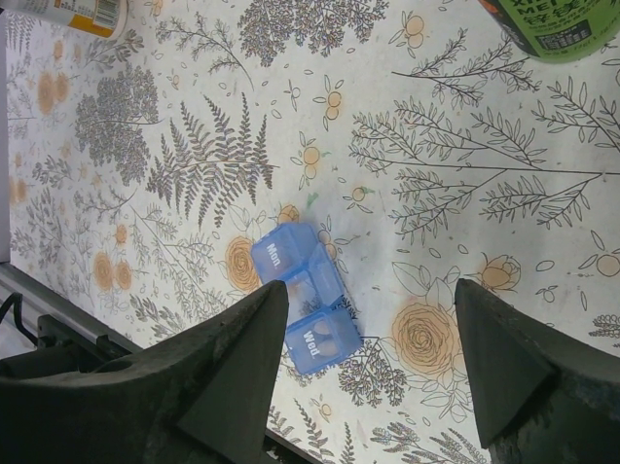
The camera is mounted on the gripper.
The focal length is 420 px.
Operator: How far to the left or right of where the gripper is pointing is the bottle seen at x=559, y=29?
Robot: Probably 65 millimetres right.
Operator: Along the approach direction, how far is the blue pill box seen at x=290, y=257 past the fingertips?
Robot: Roughly 68 millimetres ahead of the tips.
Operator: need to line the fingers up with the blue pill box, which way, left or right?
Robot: It's left for the blue pill box.
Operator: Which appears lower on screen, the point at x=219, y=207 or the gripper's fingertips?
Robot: In the photo, the gripper's fingertips appear lower than the point at x=219, y=207.
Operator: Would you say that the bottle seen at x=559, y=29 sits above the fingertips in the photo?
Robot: Yes.
